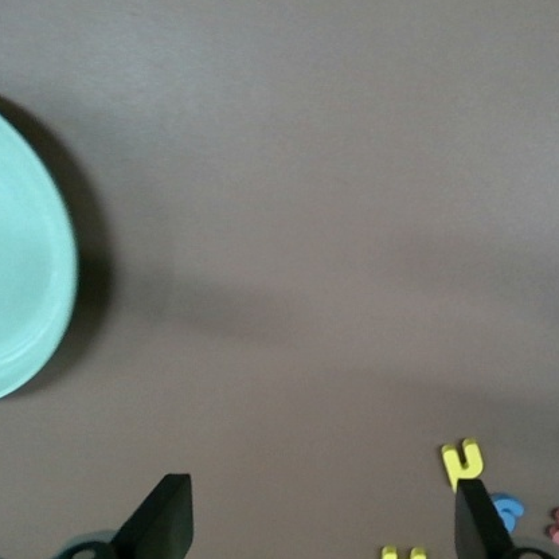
<question>Moving the yellow hooked letter at (460, 462) away from the photo's centre by pushing: which side is the pusher on, right or left?</question>
<answer>Left</answer>
<question>Nudging the yellow hooked letter at (460, 462) so it sits nearer the image's vertical centre line means moving it which way, left or right?</question>
<answer>Left</answer>
